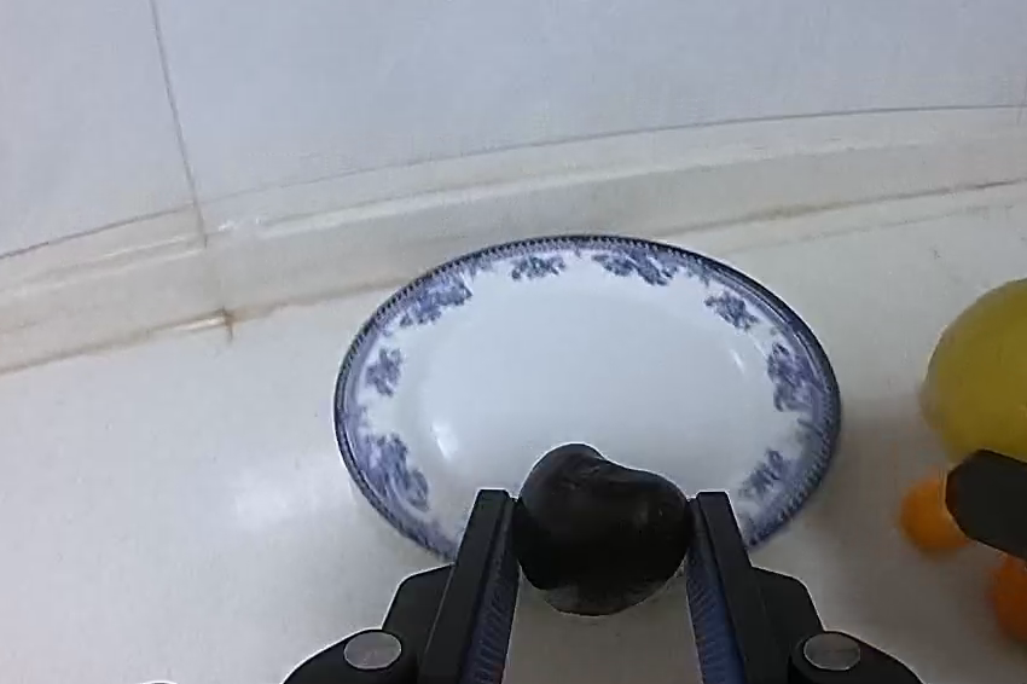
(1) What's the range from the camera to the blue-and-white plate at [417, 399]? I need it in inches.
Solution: Somewhere near 12.4 in.
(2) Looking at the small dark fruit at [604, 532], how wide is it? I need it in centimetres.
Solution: About 2.8 cm across.
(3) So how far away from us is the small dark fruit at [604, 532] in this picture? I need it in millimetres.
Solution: Close to 108 mm.
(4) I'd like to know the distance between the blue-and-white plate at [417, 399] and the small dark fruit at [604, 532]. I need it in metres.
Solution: Roughly 0.223 m.
